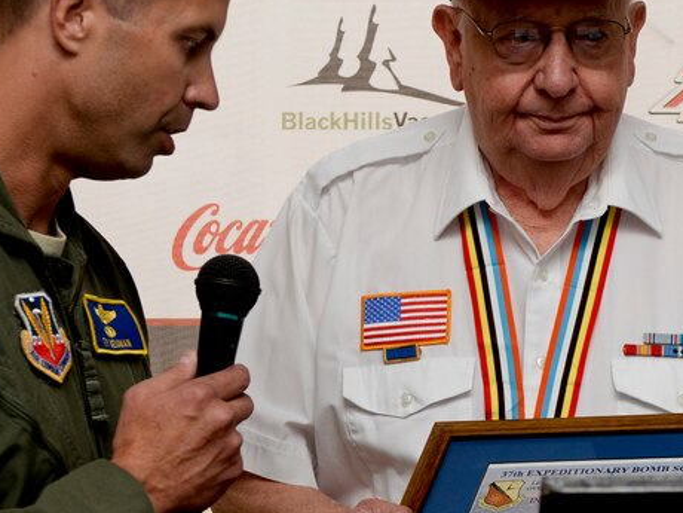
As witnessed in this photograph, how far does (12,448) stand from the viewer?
4.87ft

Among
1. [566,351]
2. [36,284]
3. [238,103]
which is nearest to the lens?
[36,284]

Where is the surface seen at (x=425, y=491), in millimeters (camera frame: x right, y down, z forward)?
(97, 272, 1743)

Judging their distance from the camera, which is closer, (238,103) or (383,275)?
(383,275)

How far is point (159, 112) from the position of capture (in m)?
1.67

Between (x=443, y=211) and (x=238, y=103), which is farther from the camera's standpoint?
(x=238, y=103)

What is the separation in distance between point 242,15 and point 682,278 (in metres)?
1.48

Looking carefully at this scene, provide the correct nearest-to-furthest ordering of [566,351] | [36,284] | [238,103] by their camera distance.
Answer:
[36,284]
[566,351]
[238,103]

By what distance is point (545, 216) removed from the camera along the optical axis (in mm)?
2231

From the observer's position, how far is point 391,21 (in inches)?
131

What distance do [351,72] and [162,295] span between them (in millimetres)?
644

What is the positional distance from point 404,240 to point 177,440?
79 centimetres

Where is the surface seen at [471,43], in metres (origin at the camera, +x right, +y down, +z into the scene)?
(0.19, -0.31, 2.19)

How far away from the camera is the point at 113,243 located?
128 inches

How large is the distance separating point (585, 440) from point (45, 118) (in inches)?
27.7

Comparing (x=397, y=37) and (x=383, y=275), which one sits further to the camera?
(x=397, y=37)

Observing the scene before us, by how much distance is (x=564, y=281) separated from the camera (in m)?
2.15

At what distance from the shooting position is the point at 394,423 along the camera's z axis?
211cm

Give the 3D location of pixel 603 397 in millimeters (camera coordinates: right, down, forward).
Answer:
(362, 195, 2091)

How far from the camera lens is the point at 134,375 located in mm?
1814

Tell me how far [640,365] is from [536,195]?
30 cm

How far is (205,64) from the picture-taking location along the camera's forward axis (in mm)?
1726

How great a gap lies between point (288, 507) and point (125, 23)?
787 millimetres
